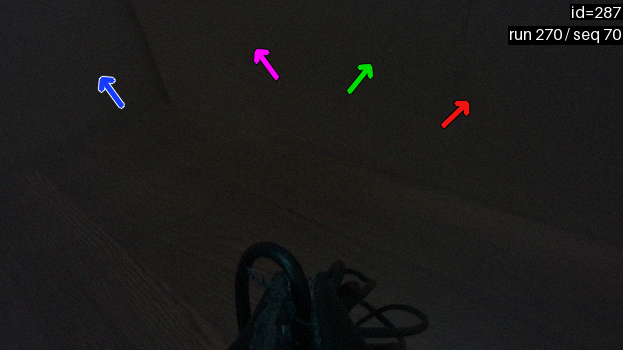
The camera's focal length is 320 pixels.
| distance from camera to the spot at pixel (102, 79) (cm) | 86.8 |
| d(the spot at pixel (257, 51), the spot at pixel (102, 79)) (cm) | 52.7 |
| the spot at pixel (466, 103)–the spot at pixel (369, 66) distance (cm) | 15.4 |
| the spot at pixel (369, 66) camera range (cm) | 49.3 |
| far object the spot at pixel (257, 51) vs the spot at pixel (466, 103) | spot at pixel (257, 51) |
